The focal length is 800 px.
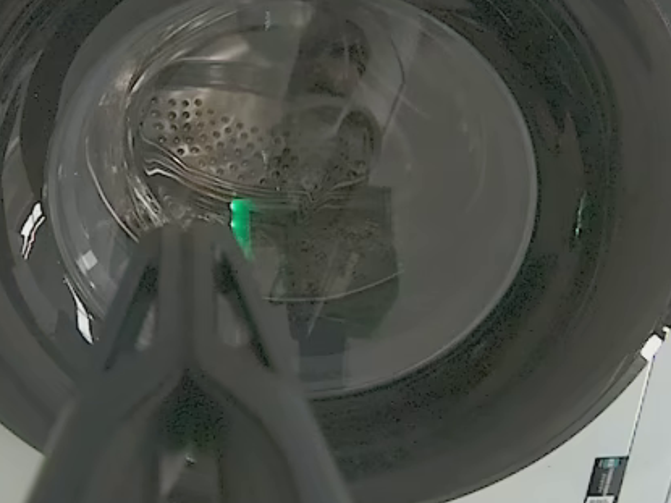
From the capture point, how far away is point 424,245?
20.65 inches

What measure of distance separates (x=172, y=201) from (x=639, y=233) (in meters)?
0.271

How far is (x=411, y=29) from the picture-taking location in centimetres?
43.0

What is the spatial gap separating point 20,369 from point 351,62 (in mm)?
277

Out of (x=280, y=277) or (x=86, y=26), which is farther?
(x=280, y=277)

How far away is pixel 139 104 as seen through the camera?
0.463 meters

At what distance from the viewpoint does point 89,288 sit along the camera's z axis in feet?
1.693

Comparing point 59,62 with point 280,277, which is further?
point 280,277

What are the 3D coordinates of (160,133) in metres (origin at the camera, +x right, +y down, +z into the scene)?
(-0.108, -0.070, 0.485)

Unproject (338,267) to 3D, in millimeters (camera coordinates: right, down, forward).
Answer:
(0, 11, 544)

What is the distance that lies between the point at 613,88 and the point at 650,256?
101 mm

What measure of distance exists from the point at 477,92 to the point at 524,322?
0.141 meters

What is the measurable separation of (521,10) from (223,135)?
194 millimetres

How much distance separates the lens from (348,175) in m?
0.508

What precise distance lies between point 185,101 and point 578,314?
0.839 feet

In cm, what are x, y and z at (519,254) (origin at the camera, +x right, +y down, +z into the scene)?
(10.4, 0.1, 49.9)

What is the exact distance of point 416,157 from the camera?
0.492 metres

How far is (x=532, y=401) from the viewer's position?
1.717 feet

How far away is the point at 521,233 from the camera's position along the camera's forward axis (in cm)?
49.3

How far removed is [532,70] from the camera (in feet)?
1.385
